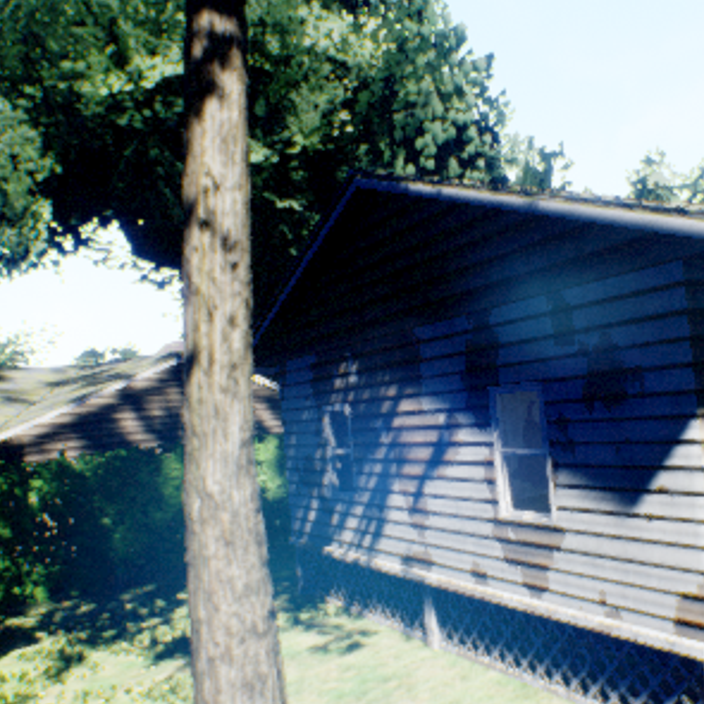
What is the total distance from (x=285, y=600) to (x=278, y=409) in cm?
1446

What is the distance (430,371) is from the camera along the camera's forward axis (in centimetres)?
1030

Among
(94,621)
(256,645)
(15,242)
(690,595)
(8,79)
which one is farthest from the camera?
(15,242)

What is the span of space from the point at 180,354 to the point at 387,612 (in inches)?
594

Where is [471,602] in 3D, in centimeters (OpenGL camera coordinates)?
(160, -331, -981)

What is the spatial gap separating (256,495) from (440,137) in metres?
22.4

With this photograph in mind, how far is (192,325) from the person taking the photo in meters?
7.37

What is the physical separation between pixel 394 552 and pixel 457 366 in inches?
134

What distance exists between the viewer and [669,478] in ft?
21.5

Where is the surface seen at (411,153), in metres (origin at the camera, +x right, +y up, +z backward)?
(2.64, 8.04, -31.54)

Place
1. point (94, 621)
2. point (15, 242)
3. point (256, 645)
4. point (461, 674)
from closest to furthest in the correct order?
point (256, 645), point (461, 674), point (94, 621), point (15, 242)

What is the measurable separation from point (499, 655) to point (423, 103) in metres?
22.3

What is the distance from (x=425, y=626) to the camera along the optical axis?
10909 millimetres

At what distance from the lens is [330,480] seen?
13.5m

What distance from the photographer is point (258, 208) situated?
86.6ft

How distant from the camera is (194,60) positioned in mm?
7579

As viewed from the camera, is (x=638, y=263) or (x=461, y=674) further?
(x=461, y=674)

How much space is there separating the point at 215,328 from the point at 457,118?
70.8ft

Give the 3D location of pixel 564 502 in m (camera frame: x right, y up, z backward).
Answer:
(2.30, -1.63, -7.90)

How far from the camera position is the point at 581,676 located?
7870mm

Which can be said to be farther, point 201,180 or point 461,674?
point 461,674

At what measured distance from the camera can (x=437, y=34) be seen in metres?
26.3

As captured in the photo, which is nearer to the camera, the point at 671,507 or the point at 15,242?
the point at 671,507
